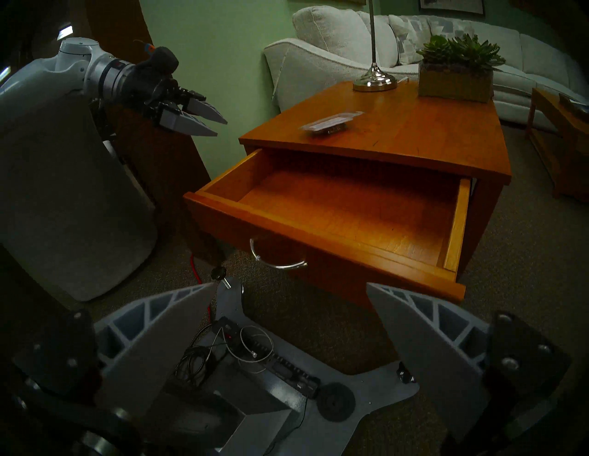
At what distance from the camera does the spot at (305,105) appear (cm)?
~67.4 centimetres
depth of the spot at (502,263)
Report lengths in cm.
~77.3 centimetres
Report the depth value at the spot at (277,163). Report lengths in cm.
~59.8 centimetres
What's the distance from my viewpoint to the spot at (248,395) (cm)?
~50.4 centimetres
i need the depth for the spot at (378,158)
Report lengths in cm.
~37.8 centimetres
At what distance from the camera does the spot at (200,426) appear (cm)?
~33.2 centimetres
Work out how far the spot at (348,172) is from the camera's viewpoint. Report lengths in cm.
~52.8 centimetres
Roughly how far is the spot at (305,105) from the spot at (378,158) in the actual scene (cm)?
~40.6 centimetres
